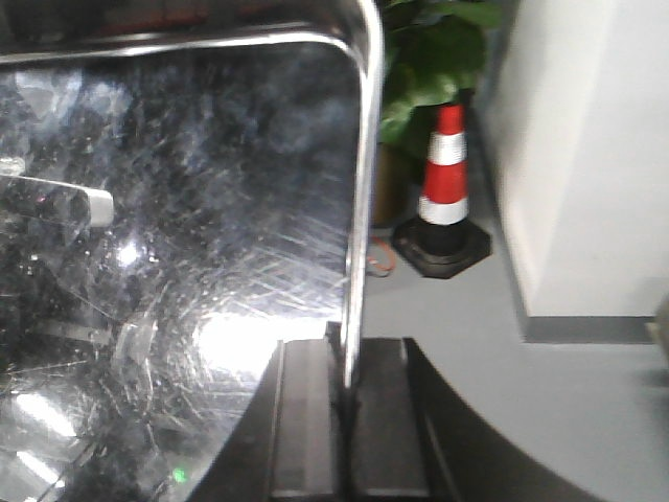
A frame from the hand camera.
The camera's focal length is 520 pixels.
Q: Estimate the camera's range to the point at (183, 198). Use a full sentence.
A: From the lens, the point at (183, 198) is about 13.6 cm away.
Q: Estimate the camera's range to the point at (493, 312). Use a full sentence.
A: From the lens, the point at (493, 312) is about 128.7 cm away.
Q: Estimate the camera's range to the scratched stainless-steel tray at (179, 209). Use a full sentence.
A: From the lens, the scratched stainless-steel tray at (179, 209) is about 13.6 cm away.
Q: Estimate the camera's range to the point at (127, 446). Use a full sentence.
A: From the lens, the point at (127, 446) is about 14.8 cm away.
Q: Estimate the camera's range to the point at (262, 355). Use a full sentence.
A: From the lens, the point at (262, 355) is about 13.5 cm away.
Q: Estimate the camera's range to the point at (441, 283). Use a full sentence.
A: From the lens, the point at (441, 283) is about 140.8 cm away.
